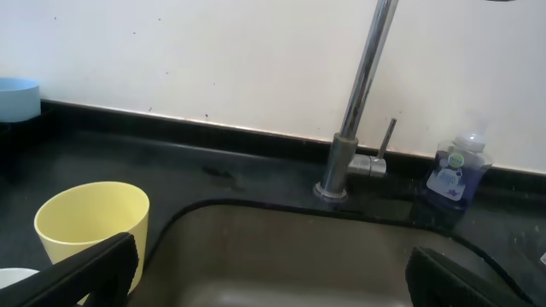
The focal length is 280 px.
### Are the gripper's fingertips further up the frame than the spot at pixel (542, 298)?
Yes

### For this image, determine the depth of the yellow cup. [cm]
About 24.9cm

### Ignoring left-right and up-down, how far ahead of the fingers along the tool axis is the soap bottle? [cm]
About 30.7cm

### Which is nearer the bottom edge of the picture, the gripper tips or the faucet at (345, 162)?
The gripper tips

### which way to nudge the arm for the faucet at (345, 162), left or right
Right

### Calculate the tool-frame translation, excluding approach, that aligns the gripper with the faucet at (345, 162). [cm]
10.2cm right and 12.4cm down

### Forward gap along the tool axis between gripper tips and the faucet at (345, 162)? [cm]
About 28.5cm

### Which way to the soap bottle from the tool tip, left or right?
Right

